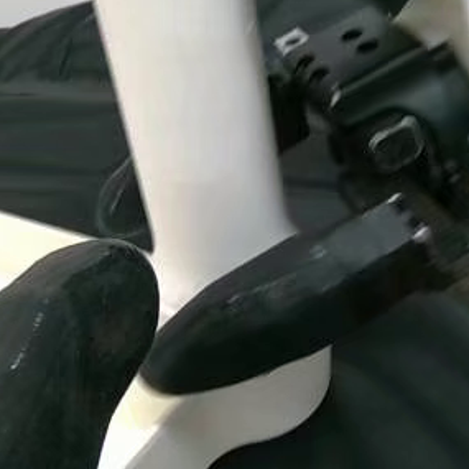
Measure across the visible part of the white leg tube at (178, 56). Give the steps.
Real size ≈ 3.7 cm
Opposite edges: (112, 67), (257, 44)
Apparent size = √((257 - 112)² + (67 - 44)²) = 147 px
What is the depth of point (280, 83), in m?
0.194
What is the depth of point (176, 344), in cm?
14.2
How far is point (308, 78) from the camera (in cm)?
17.7
